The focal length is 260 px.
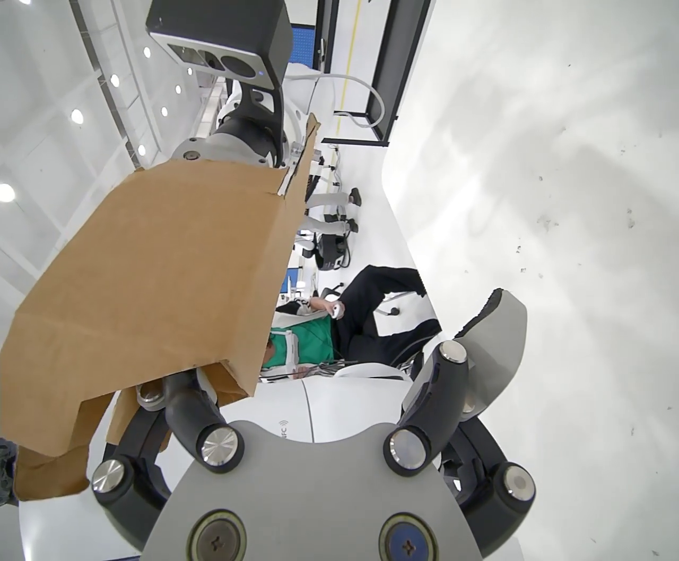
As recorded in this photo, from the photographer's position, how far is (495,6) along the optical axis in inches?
9.13

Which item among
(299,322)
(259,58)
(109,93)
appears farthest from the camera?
(109,93)

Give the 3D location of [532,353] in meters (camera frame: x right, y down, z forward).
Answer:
(0.193, 0.079, 0.227)

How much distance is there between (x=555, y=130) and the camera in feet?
0.635

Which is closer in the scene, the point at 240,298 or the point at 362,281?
the point at 240,298

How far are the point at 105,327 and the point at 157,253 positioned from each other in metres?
0.033

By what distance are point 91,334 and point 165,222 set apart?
0.052 metres

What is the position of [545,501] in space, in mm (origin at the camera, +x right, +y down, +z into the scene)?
(203, 214, 205)

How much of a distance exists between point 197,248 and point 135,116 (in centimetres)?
528.5

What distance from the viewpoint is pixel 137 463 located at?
67 mm

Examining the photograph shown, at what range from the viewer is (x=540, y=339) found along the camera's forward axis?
0.219m

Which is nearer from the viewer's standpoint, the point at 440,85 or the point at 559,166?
the point at 559,166

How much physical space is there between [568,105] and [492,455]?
0.256 m

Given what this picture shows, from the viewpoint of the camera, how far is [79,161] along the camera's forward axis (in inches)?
120.29

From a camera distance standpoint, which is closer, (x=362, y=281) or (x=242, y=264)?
(x=242, y=264)

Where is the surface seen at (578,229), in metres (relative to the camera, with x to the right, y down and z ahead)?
(0.196, -0.032, 0.183)

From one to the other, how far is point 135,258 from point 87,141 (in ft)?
15.020

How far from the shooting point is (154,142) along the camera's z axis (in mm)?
4293

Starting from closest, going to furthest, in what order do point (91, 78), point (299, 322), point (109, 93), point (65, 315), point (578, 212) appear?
point (65, 315)
point (578, 212)
point (299, 322)
point (91, 78)
point (109, 93)

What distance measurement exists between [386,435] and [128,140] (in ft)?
17.490

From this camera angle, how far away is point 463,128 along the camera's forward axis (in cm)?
30.3

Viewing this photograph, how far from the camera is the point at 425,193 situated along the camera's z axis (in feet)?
1.316

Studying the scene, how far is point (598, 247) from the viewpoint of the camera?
0.555 feet
